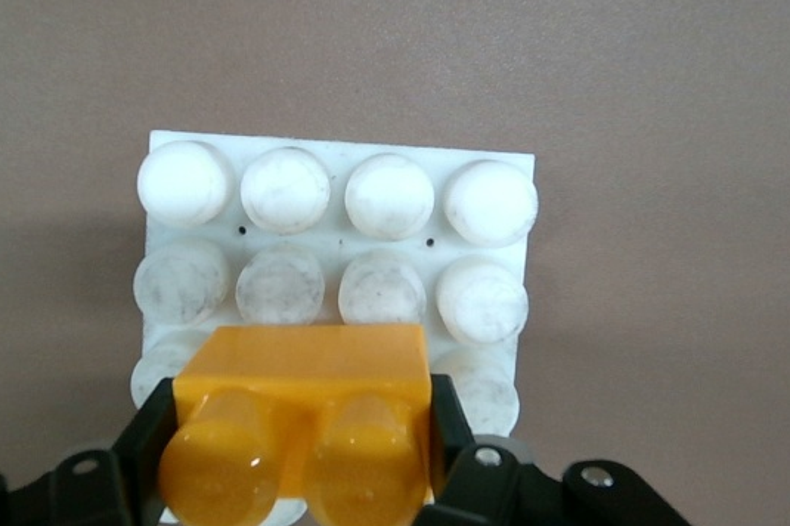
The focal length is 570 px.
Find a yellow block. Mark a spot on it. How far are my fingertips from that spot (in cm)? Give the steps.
Where the fingertips would meet: at (306, 400), depth ≈ 16.4 cm
Yellow block: at (313, 412), depth ≈ 13.1 cm
Ahead = object depth - fingertip depth = 13.1 - 16.4 = -3.3 cm
Right of the fingertips ≈ 0.4 cm
Down from the fingertips ≈ -1.0 cm
Total distance = √(ahead² + right² + down²) = √((-3.3)² + 0.4² + (-1.0)²) = 3.5 cm
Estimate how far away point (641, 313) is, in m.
0.195
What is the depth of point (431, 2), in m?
0.189
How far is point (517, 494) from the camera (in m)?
0.102
